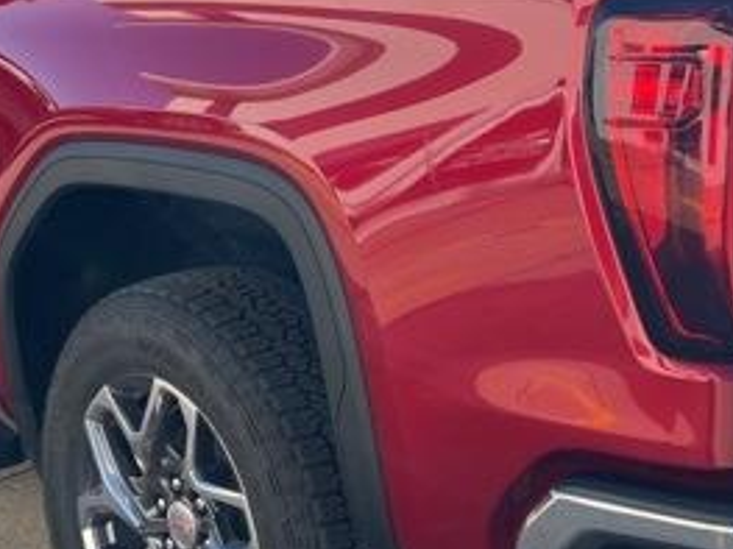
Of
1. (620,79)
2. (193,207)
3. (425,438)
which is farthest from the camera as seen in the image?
(193,207)

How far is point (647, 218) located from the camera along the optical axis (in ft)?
5.84

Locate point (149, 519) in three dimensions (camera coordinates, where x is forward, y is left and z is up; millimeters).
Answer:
(2640, 398, -448)

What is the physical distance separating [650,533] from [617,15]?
0.66 metres

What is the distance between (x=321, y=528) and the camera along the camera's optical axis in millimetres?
2274

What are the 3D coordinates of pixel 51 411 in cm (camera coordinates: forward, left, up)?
(275, 60, -26)

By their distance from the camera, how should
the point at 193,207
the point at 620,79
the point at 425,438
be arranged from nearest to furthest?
the point at 620,79
the point at 425,438
the point at 193,207

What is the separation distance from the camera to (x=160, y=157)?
7.85ft

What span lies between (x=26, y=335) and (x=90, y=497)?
409 millimetres

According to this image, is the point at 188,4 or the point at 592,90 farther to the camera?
the point at 188,4

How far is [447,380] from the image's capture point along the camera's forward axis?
203cm

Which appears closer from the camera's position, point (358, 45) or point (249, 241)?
point (358, 45)

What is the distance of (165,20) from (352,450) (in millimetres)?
786

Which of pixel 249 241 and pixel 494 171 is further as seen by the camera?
pixel 249 241

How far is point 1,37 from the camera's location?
8.88ft

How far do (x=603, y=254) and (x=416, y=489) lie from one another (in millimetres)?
525

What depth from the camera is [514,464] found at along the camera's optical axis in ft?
6.54

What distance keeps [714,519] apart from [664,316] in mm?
259

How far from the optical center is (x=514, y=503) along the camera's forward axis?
6.65 feet

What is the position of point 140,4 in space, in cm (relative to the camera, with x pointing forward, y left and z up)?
(241, 39, 47)

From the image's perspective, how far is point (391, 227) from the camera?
203 cm

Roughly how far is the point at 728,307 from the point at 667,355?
0.33 feet

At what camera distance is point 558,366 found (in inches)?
74.2
